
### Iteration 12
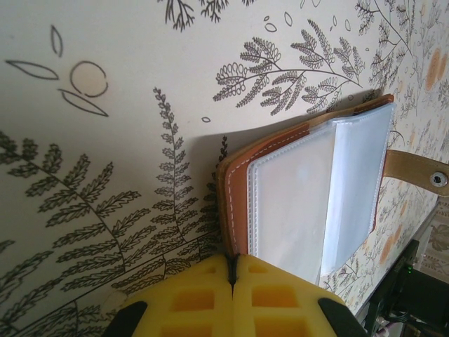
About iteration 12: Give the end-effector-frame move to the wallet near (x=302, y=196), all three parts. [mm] right by 30; up by 11; forward by 30

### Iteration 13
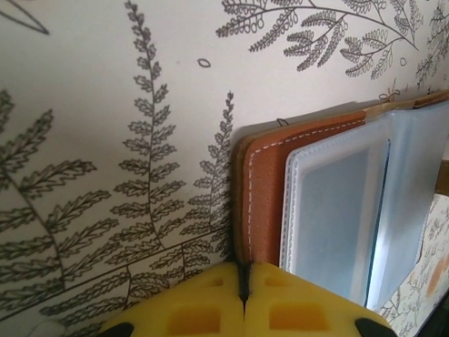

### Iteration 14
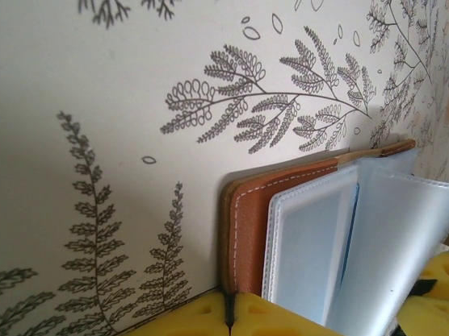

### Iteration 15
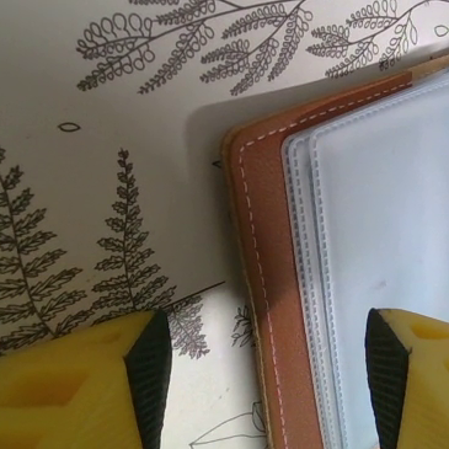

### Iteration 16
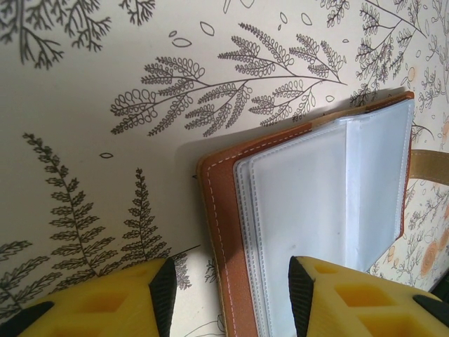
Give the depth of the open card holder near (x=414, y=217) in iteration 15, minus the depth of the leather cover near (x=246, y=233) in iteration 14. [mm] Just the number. 38
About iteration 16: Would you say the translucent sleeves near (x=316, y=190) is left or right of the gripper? right
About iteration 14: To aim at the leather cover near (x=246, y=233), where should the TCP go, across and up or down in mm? right by 5; up by 24
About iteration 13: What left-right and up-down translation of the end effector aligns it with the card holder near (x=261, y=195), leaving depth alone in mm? right by 4; up by 24
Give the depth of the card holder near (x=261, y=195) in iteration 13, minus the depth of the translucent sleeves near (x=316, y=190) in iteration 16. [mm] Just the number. -34
